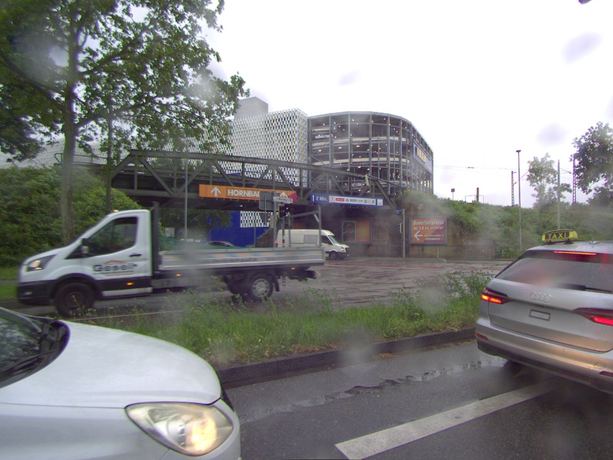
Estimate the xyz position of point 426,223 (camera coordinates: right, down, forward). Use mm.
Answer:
(12891, -700, 39546)

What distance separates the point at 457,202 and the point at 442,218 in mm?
6679

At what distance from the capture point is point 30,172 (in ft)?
85.0

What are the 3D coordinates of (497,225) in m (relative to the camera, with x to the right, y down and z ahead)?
(21.02, -0.51, 40.40)

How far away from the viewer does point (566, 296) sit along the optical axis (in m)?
3.15

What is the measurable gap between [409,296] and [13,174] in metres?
28.1

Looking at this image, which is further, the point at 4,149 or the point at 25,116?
the point at 4,149

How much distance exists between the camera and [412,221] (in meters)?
40.2

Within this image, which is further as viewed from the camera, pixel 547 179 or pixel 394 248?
pixel 547 179

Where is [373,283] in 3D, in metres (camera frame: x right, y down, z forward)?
(2.34, 1.79, 12.94)

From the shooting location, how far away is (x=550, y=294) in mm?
3253

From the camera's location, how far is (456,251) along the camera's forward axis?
3827 centimetres

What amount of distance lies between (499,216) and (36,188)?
147 ft

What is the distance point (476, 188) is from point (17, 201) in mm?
46093

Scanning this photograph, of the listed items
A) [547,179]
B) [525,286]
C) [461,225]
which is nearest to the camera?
[525,286]

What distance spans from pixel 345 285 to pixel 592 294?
9568 millimetres

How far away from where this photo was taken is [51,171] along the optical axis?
2611 centimetres

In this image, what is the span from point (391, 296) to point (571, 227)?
5343cm

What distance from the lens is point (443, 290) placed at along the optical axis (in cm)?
690

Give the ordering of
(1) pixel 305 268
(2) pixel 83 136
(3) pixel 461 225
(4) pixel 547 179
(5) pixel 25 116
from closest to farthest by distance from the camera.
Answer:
(1) pixel 305 268 → (2) pixel 83 136 → (5) pixel 25 116 → (3) pixel 461 225 → (4) pixel 547 179

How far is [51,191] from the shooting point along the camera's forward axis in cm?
2514

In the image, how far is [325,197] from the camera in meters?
37.8

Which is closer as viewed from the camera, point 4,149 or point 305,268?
point 305,268
